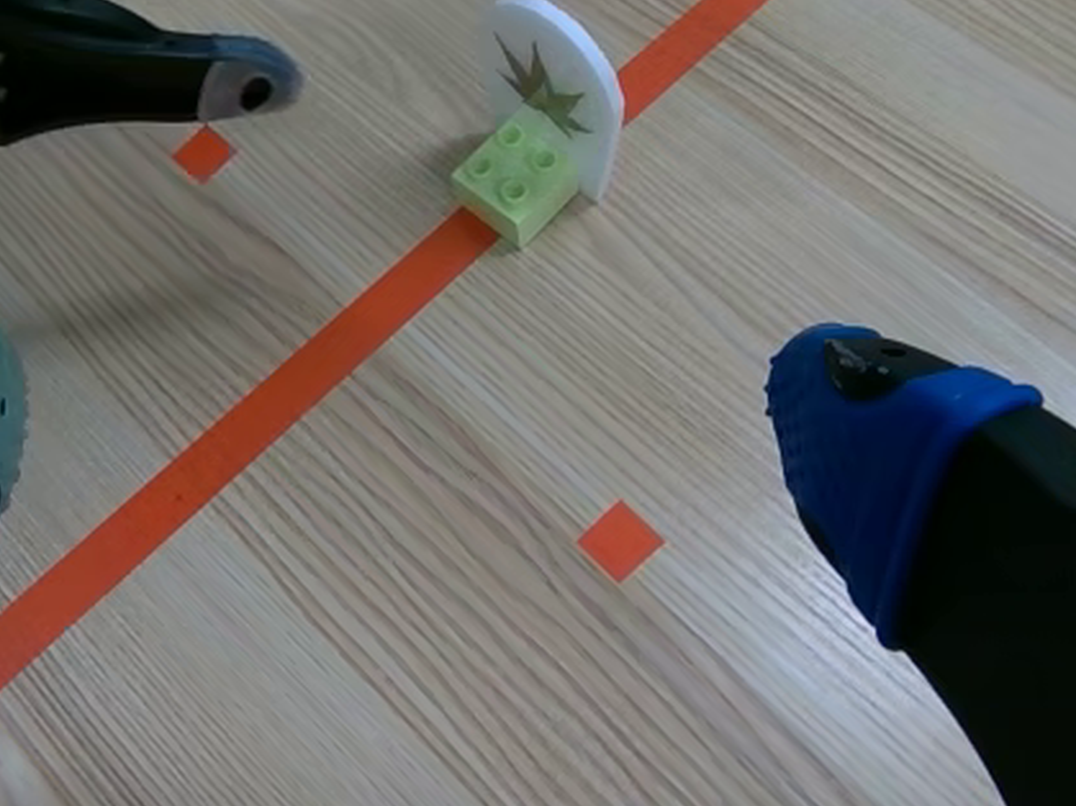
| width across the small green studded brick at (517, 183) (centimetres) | 3.8 |
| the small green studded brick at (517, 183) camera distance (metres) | 0.350 |
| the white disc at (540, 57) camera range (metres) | 0.317 |
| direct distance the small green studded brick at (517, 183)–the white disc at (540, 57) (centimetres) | 4.8 |
